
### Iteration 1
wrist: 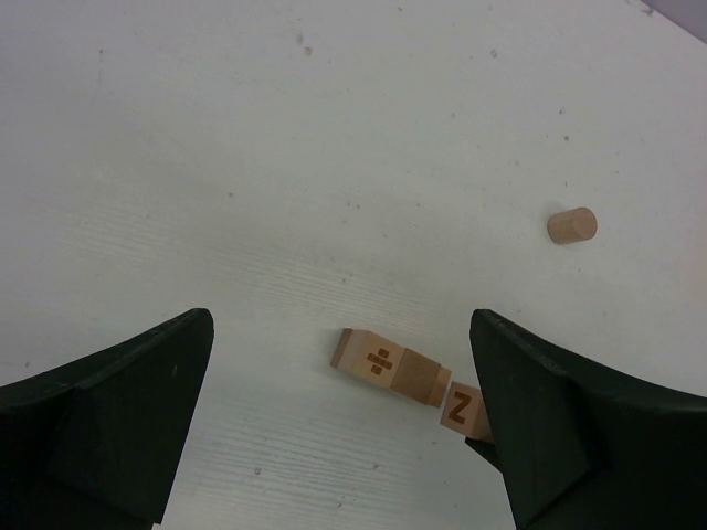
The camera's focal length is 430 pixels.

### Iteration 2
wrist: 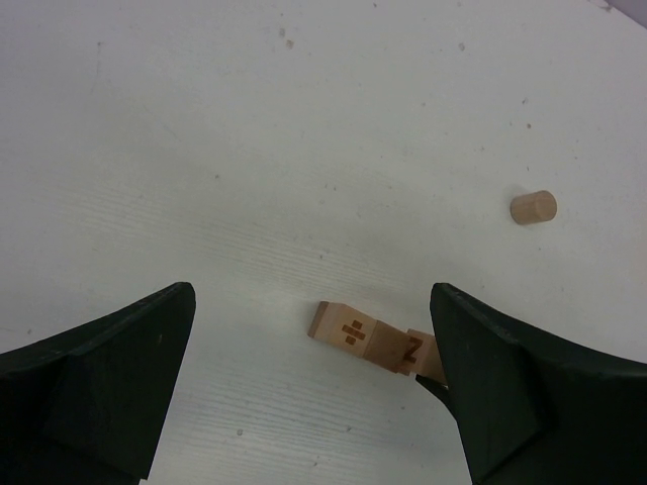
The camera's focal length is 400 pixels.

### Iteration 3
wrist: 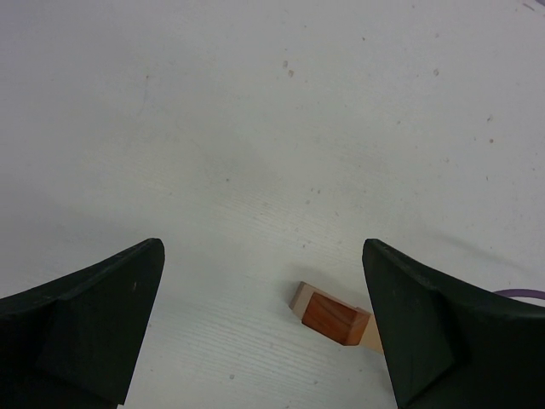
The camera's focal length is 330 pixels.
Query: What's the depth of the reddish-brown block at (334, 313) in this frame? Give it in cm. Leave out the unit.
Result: 28.5
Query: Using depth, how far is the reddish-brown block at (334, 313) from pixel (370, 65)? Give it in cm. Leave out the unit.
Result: 27.5
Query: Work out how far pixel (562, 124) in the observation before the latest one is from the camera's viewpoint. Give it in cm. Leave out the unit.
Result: 43.5
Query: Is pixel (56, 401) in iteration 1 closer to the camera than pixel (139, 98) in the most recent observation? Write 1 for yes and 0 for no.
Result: 1
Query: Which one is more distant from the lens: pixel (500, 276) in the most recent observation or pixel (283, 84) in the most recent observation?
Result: pixel (500, 276) in the most recent observation
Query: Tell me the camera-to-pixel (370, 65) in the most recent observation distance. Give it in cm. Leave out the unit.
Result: 37.6
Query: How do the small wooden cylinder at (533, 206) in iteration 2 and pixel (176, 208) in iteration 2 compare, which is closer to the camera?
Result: pixel (176, 208) in iteration 2
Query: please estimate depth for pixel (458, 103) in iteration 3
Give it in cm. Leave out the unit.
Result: 40.0
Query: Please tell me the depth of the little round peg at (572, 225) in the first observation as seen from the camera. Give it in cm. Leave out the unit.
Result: 37.9
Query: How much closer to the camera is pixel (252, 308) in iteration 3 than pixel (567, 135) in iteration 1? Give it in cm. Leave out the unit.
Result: 9.7
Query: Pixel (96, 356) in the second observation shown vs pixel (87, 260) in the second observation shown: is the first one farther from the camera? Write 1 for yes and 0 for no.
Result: 0
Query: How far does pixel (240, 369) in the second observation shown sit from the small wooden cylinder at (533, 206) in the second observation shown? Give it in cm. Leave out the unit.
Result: 30.2
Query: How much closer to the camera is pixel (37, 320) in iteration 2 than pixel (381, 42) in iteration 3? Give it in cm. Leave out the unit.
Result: 13.0
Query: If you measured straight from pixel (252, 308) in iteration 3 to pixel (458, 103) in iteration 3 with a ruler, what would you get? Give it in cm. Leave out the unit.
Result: 34.2
